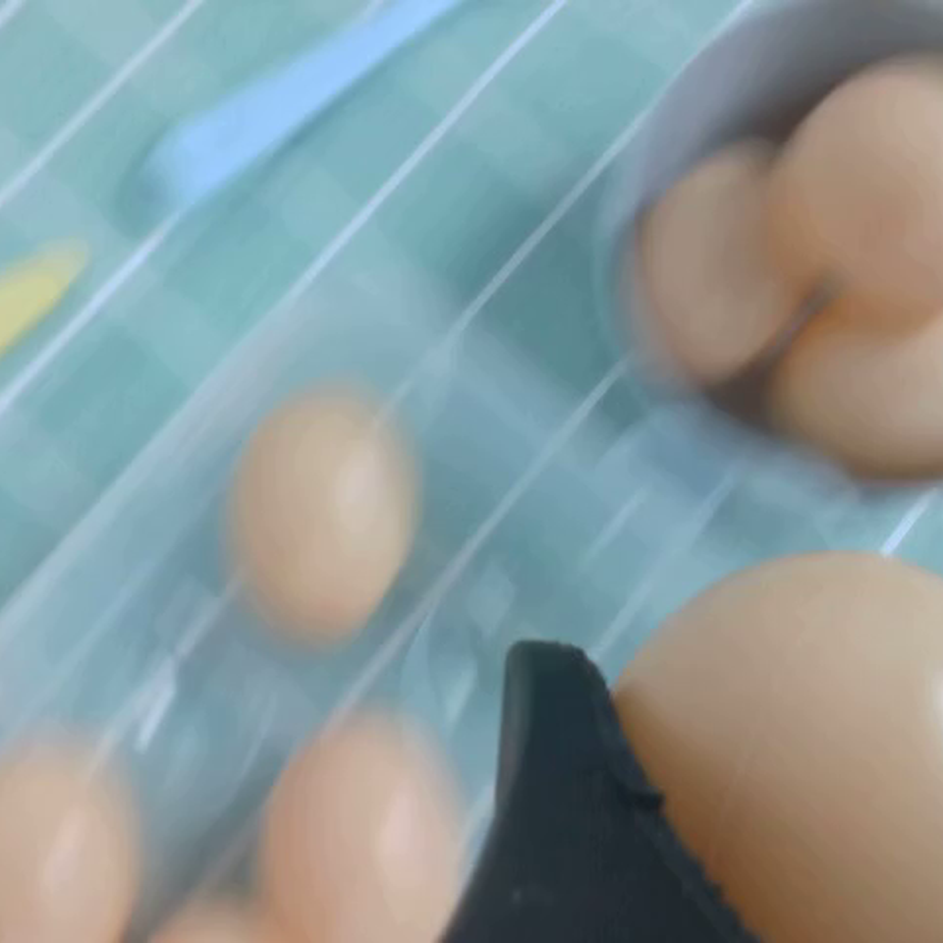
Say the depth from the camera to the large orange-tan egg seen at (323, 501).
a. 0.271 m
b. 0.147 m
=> a. 0.271 m
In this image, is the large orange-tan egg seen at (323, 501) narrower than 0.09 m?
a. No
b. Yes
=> b. Yes
